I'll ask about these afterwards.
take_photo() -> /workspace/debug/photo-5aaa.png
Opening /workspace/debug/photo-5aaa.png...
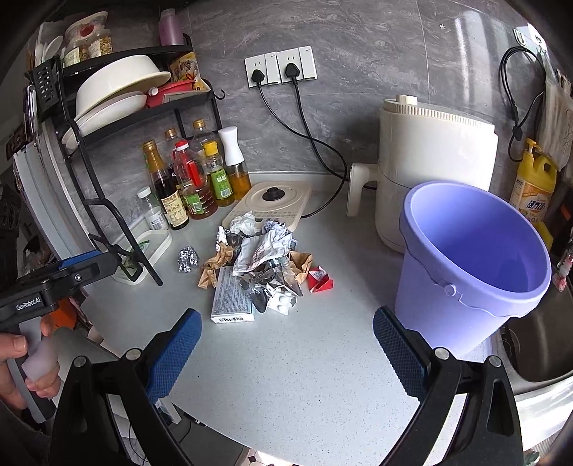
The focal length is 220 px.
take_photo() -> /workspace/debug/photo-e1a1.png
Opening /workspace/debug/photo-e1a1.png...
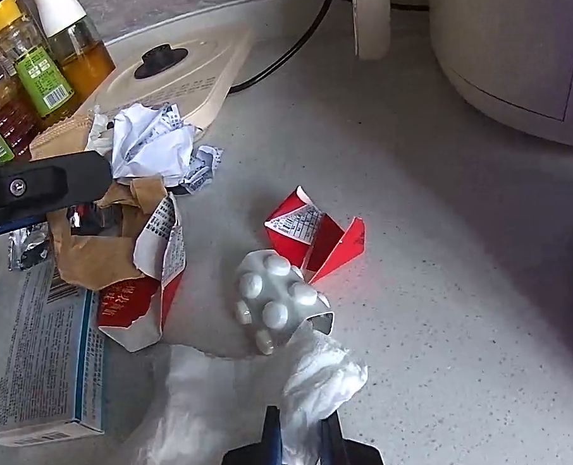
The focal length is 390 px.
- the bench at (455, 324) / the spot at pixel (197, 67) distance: 11.2 inches
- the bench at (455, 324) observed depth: 5.6 inches
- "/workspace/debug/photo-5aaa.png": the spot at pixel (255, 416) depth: 7.9 inches
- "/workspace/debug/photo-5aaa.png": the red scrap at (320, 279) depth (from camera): 13.7 inches
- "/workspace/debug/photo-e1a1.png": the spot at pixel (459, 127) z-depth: 8.9 inches
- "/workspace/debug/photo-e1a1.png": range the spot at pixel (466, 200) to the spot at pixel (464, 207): 0.2 inches
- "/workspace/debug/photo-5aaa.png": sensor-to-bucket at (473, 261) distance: 9.4 inches
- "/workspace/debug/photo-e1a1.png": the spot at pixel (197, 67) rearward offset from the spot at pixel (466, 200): 4.9 inches
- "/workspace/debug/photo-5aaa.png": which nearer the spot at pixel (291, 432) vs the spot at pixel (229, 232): the spot at pixel (291, 432)
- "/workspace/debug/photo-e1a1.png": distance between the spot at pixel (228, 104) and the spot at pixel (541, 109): 8.9 inches
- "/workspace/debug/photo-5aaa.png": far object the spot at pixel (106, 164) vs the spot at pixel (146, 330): the spot at pixel (106, 164)
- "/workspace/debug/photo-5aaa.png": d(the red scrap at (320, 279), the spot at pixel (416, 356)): 11.2 inches
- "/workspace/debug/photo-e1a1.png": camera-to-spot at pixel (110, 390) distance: 6.1 inches
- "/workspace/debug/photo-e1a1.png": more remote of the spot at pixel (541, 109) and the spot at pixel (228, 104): the spot at pixel (228, 104)
